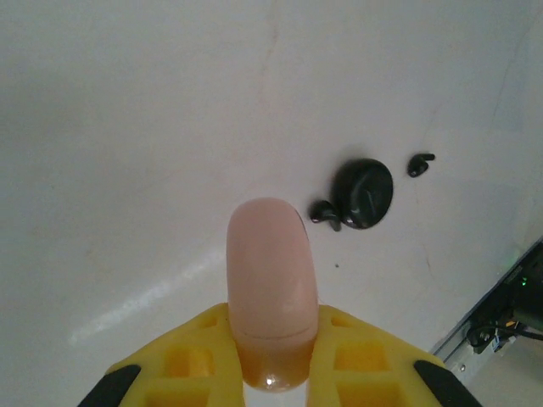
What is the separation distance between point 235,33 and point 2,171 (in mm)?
118

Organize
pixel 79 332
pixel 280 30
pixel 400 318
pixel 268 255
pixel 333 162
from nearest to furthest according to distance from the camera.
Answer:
pixel 268 255 < pixel 79 332 < pixel 280 30 < pixel 333 162 < pixel 400 318

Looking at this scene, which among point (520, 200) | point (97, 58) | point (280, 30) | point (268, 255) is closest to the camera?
point (268, 255)

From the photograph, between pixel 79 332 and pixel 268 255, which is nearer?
pixel 268 255

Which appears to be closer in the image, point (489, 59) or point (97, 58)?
point (97, 58)

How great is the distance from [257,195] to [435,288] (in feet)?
0.82

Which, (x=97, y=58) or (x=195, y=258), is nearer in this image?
(x=97, y=58)

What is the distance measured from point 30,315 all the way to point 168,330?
0.07 metres

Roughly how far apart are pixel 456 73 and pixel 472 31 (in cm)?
3.6

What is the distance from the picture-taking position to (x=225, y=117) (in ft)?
0.56

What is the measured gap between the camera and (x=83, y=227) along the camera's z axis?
0.15 metres

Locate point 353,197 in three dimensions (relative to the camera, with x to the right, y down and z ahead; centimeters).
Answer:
(5.2, -0.3, 21.3)

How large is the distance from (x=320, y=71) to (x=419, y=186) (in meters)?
0.14

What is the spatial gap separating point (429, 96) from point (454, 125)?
1.92 inches

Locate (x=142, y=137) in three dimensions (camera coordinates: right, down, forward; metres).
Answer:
(-0.060, -0.029, 0.152)

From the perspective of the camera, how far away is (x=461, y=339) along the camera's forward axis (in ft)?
1.37

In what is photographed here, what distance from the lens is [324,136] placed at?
0.21 meters

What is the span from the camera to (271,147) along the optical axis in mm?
192

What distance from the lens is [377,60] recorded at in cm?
22.3

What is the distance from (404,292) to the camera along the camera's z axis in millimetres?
312

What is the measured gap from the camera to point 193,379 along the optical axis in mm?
59

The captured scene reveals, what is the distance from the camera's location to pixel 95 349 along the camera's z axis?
162 millimetres

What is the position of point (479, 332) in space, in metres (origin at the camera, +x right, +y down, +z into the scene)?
(0.265, 0.167, 0.421)
